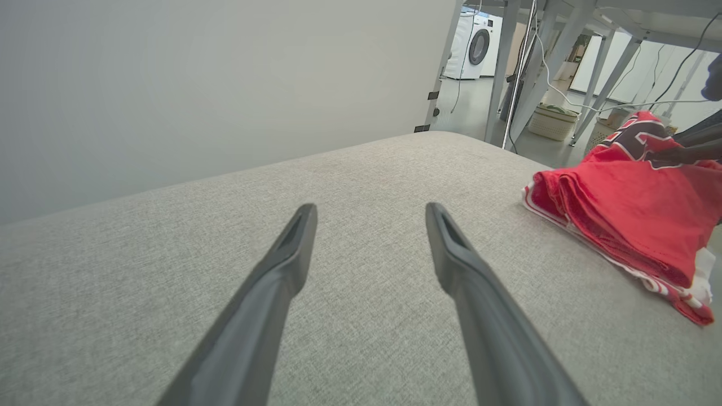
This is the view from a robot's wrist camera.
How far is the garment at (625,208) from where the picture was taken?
Maybe 27.4 cm.
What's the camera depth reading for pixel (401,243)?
It's about 22.9 cm away.
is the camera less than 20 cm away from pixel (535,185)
no
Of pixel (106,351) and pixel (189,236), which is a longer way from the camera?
Looks like pixel (189,236).
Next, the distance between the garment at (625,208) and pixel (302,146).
Looks like 52.1 cm.
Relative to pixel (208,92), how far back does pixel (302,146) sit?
Just about 15.4 cm.
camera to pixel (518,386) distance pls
Pixel (518,386) sits about 5.2 cm away.
